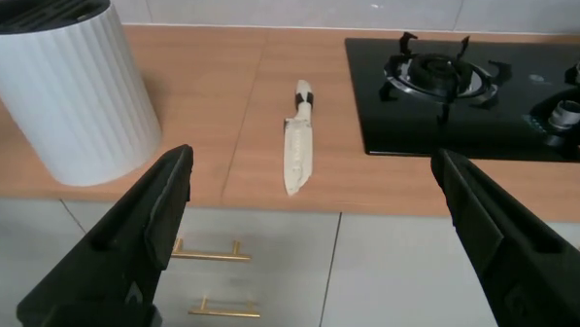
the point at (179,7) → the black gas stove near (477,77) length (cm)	74
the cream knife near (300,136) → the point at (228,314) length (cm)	52
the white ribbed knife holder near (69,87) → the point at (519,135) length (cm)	65
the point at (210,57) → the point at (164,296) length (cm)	55
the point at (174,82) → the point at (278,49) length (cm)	26
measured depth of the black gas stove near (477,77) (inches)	26
